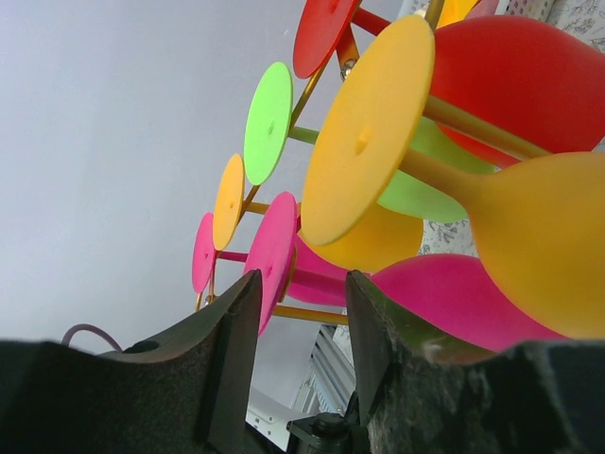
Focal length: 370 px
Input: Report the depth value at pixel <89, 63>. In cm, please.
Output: 58.1
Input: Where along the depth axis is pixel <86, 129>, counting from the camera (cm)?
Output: 60.2
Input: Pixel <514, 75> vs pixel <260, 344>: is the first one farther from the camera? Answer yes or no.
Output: No.
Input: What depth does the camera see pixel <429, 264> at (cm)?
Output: 18.4
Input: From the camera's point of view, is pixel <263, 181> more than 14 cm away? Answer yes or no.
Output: Yes.
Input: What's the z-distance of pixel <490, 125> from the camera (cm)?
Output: 17.7
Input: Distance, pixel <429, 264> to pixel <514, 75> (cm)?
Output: 10.5
